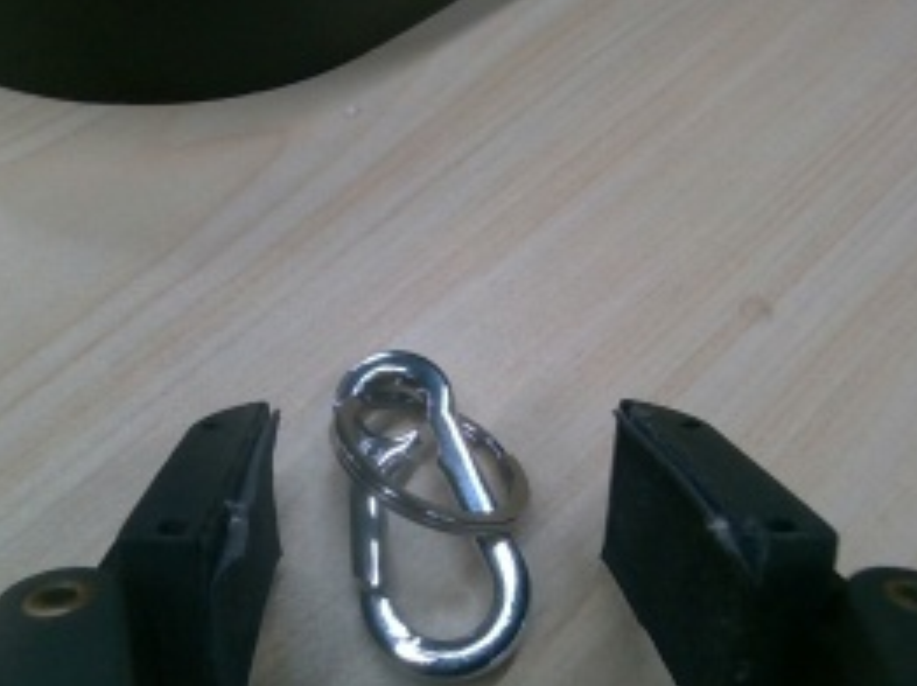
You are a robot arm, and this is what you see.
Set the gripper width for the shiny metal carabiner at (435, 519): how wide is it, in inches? Probably around 1.0in.
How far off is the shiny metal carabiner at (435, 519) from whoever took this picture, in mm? 108mm, roughly.
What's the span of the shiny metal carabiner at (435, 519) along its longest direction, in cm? Somewhere around 4.8cm.
